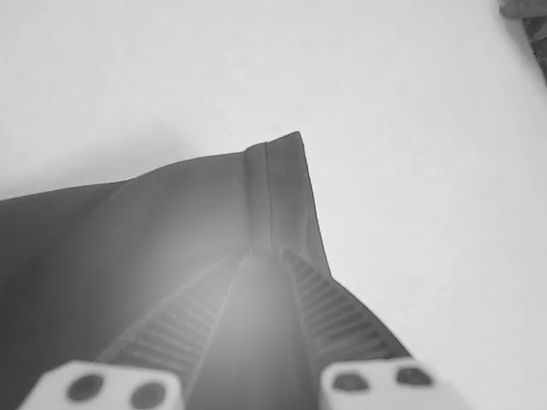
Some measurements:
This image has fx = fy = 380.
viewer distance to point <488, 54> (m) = 0.301
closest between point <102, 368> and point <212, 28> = point <102, 368>
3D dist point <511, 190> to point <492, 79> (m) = 0.090
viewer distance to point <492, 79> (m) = 0.293
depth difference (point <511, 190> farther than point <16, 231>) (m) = 0.124
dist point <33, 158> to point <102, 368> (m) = 0.135
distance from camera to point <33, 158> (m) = 0.172
